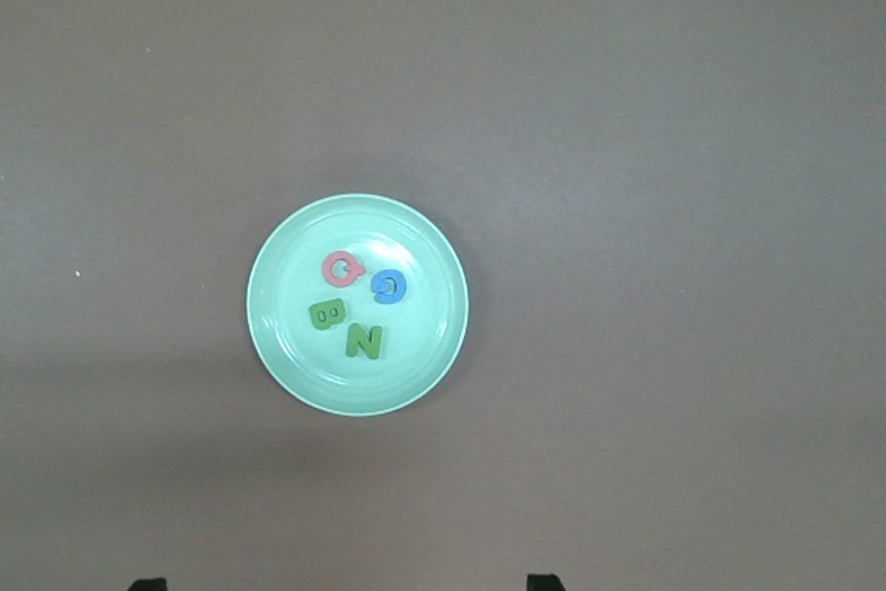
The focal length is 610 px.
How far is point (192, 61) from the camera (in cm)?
53.6
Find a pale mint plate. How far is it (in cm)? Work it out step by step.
Position in the image: (358, 286)
Edges: (246, 305), (468, 305)
Span in the image = 468 - 246 = 222 px
Physical span ≈ 19.8 cm
Depth = focal length * physical span / span in the image = 610 * 19.8 / 222 = 54.4 cm
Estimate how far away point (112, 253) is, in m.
0.564
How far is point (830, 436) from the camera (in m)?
0.572
